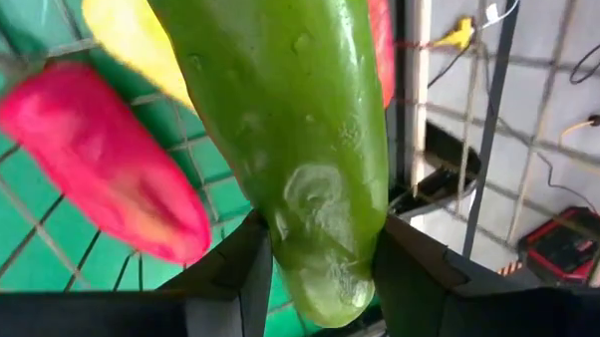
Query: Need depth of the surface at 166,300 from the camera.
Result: 0.035 m.
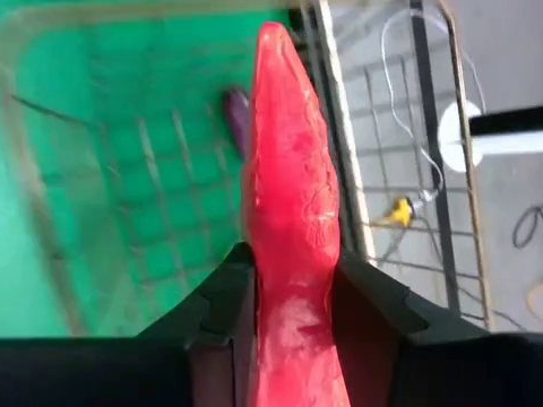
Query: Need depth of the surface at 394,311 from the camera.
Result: 0.069 m.
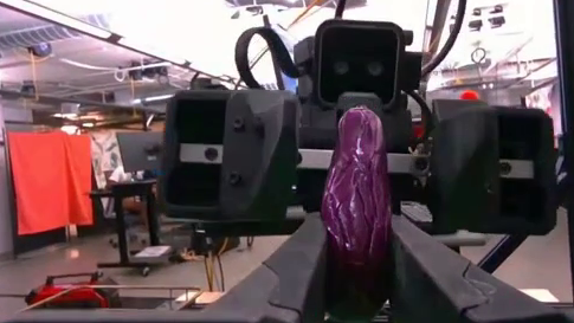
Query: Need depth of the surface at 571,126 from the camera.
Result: 0.505 m.
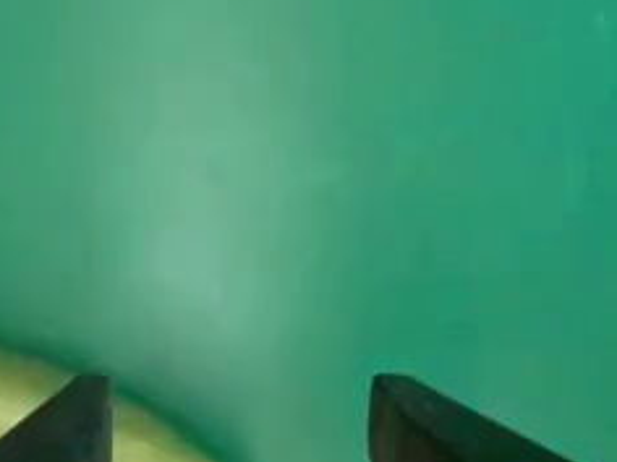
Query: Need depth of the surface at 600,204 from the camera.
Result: 0.275 m.
